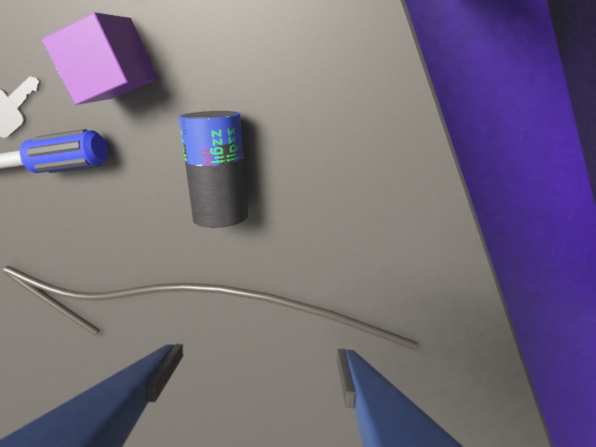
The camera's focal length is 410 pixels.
In the wrist view, how should the gripper be shifted to sit in line with pixel (154,169), in metres? Number only. Count right and down as positive. Answer: -0.080, -0.056
Give me the fingertip distance to the cube. (in metres) Number only. Answer: 0.169
Give me the fingertip distance to the screwdriver. (in metres) Number only. Answer: 0.191
How long is a straight line from the fingertips to the battery, in metres? Number only. Answer: 0.120
How far do the arm's fingertips sit from the key, in metres? Number only. Answer: 0.240
Give the distance from the end effector fingertips to pixel (249,161). (in metres) Number only. Answer: 0.145
Alignment to pixel (237,122), two components please: lateral and vertical. (in metres) Number only. Positive means right and down. Answer: -0.021, -0.081
